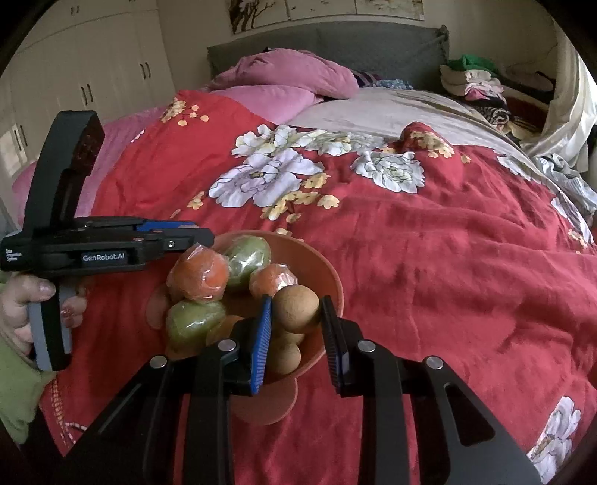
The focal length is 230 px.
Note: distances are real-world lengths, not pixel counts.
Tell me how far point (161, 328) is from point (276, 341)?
0.10 metres

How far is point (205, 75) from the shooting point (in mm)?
1759

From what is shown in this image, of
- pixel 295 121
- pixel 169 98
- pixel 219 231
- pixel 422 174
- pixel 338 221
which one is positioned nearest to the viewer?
pixel 338 221

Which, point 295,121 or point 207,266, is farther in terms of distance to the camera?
point 295,121

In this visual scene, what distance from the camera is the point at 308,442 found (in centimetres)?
9.0

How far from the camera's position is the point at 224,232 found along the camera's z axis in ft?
0.78

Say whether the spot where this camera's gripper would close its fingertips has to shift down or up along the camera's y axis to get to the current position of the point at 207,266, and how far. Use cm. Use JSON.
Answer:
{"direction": "up", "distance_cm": 2.3}

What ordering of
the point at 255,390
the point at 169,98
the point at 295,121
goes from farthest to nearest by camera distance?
the point at 169,98 → the point at 295,121 → the point at 255,390

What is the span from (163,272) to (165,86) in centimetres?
286.1

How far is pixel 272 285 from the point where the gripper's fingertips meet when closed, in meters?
0.03

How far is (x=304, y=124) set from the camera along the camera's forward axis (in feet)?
1.81

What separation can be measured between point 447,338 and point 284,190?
0.23 metres

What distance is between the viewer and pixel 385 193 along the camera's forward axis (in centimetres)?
24.2

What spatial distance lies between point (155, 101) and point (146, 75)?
361mm

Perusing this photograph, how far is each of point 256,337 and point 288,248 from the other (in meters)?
0.11

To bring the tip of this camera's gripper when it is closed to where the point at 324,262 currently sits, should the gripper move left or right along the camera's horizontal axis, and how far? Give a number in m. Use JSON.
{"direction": "right", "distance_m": 0.021}

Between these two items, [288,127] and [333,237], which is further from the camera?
[288,127]

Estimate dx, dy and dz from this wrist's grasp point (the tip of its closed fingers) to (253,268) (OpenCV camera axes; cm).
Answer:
(-3.4, -1.9, 4.6)

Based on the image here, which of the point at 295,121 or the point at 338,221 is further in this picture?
the point at 295,121

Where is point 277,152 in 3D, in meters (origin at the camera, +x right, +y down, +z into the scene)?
(-0.031, -0.167, 0.384)

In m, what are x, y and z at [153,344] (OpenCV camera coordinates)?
(-0.118, 0.082, 0.150)

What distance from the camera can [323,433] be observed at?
0.303 feet

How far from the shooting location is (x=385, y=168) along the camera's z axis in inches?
10.73

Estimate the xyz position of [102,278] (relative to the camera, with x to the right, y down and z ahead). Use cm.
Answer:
(-24.5, 4.1, 21.1)

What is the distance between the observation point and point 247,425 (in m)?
0.10

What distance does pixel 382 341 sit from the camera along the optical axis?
0.433ft

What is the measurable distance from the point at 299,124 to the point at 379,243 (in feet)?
1.63
